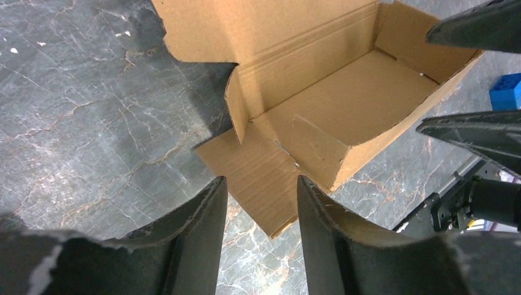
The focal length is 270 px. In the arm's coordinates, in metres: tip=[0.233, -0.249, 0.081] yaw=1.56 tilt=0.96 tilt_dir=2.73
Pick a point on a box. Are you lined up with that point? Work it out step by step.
Box: at (341, 76)
Going straight down, the gripper lands at: (235, 174)
Error right in the picture ≈ 0.116 m
Error up in the picture ≈ 0.083 m
Picture right, in the arm's axes = (cos(yaw), sin(yaw)) = (cos(1.56), sin(1.56)) = (0.011, 1.000)
Picture up, in the arm's axes = (-sin(yaw), cos(yaw)) = (-1.000, 0.011)
Move = error right × picture right + error up × picture up = 0.116 × (0.011, 1.000) + 0.083 × (-1.000, 0.011) = (-0.082, 0.117) m
Target = tip + move = (0.233, -0.249) + (-0.082, 0.117) = (0.151, -0.132) m
Distance to move = √((-0.082)² + 0.117²) = 0.143 m
Lined up (within 0.02 m)? 0.143 ≥ 0.02, so no
